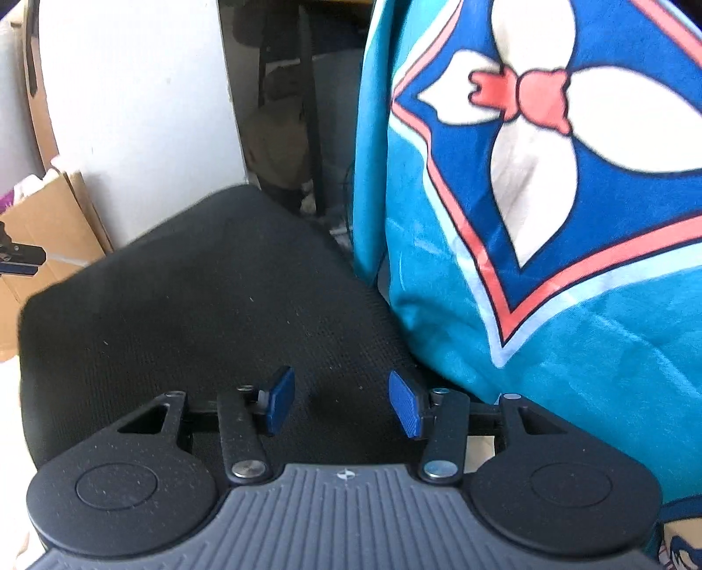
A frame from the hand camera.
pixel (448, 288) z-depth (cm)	17
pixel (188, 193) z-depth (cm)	34
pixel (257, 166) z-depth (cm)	62
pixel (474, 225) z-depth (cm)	15
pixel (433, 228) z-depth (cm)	17
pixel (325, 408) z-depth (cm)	16
